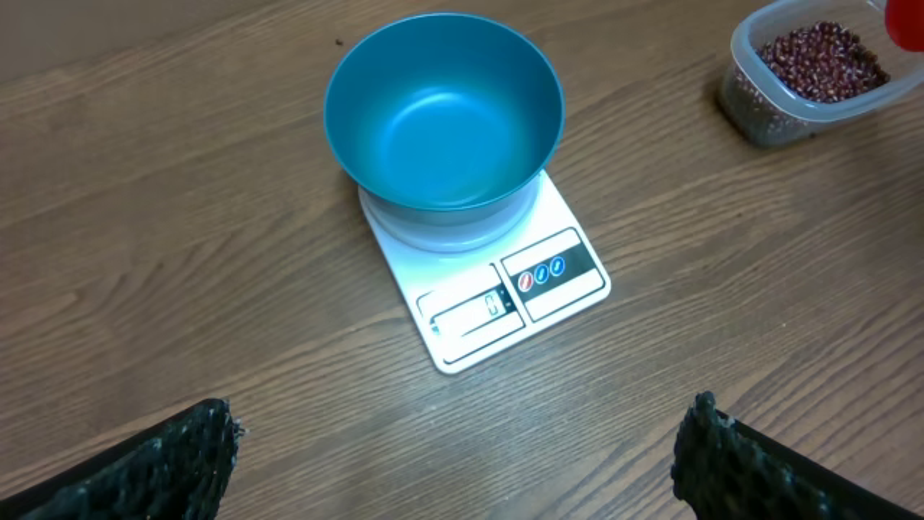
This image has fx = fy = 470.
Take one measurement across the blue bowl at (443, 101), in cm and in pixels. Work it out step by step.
Actual span: about 16.6 cm
Opposite edges: (325, 111), (563, 111)
Apparent span = 563 - 325 = 238 px
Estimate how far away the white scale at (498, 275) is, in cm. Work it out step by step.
Actual span: about 15.1 cm
Opposite edges: (399, 285), (568, 207)
Apparent span = sqrt((568 - 399)^2 + (285 - 207)^2) = 186 px
Distance from the camera = focal length * actual span / apparent span = 470 * 15.1 / 186 = 38.2 cm
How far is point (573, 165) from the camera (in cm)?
42.8
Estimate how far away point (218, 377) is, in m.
0.356
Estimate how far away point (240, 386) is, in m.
0.354
